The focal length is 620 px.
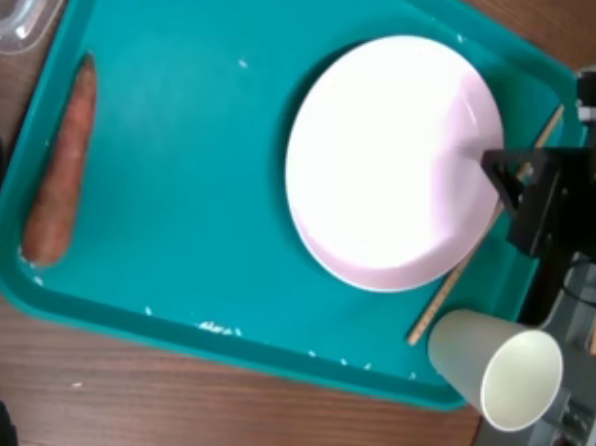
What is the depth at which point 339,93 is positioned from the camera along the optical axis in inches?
17.02

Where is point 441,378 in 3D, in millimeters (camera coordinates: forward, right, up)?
(524, 123, -133)

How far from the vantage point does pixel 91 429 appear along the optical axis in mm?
420

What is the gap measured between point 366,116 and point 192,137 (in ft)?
0.419

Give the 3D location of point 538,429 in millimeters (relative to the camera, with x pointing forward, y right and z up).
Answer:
(502, 198, -171)

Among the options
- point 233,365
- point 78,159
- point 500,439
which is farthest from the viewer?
point 500,439

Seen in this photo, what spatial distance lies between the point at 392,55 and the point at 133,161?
0.639 feet

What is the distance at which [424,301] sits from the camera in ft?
1.647

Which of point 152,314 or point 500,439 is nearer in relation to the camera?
point 152,314

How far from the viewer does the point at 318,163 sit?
438mm

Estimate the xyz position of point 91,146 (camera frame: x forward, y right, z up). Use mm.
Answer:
(382, -127, 48)

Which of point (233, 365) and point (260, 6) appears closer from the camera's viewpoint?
point (260, 6)

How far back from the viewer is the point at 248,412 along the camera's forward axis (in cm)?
46.3

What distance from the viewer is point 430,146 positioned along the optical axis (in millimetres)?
472

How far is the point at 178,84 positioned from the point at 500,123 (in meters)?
0.249

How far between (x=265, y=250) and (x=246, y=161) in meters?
0.065

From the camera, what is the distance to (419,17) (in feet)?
1.485

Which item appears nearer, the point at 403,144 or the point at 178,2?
the point at 178,2

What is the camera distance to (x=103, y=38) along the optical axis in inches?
14.66

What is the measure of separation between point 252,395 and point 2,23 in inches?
11.74

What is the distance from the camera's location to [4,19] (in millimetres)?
342

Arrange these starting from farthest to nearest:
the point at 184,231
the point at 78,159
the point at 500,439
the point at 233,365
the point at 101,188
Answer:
the point at 500,439 → the point at 233,365 → the point at 184,231 → the point at 101,188 → the point at 78,159

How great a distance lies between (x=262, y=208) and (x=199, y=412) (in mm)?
156
